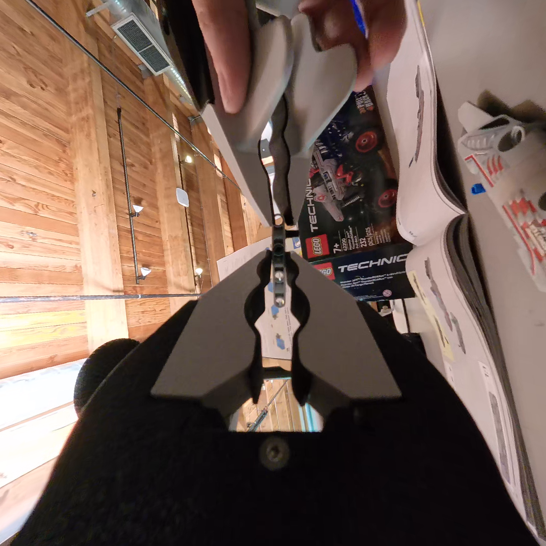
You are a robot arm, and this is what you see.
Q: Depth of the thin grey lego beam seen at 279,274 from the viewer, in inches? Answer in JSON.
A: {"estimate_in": 5.5}
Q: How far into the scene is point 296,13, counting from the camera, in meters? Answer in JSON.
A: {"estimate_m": 0.124}
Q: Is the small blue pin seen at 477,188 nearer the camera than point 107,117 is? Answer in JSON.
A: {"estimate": true}
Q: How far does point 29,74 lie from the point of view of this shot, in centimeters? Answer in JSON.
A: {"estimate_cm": 256.5}
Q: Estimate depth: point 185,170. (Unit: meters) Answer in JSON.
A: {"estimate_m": 4.830}
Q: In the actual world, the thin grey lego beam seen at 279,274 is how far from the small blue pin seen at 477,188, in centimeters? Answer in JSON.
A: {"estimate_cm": 10.3}
